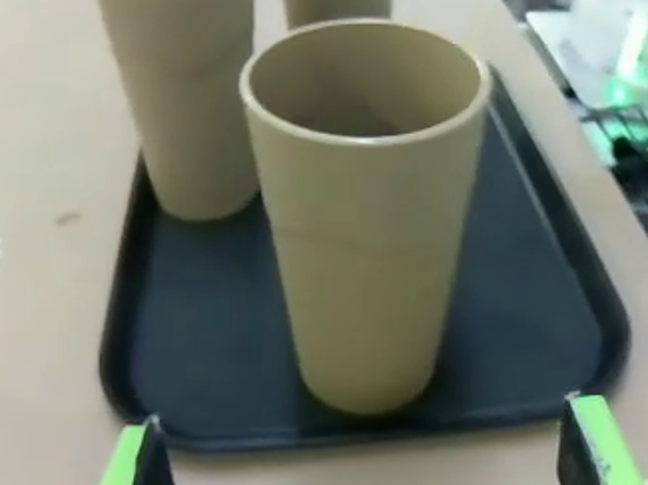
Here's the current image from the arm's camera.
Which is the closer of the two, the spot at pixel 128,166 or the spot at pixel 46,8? The spot at pixel 128,166
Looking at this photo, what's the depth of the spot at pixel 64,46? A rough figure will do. 24 inches
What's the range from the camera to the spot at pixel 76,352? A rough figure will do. 14 inches
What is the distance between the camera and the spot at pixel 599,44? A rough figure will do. 31 inches
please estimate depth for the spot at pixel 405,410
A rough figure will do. 13 inches
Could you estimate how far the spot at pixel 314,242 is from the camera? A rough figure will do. 10 inches
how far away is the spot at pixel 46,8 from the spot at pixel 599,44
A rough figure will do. 24 inches
